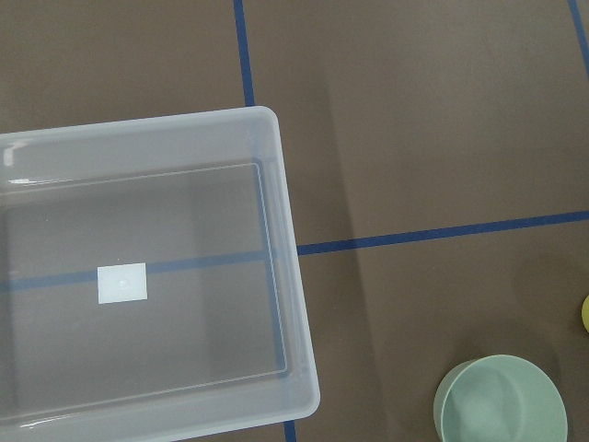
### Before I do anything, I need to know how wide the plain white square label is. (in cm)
4.5cm.

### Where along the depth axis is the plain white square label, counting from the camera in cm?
41.0cm.

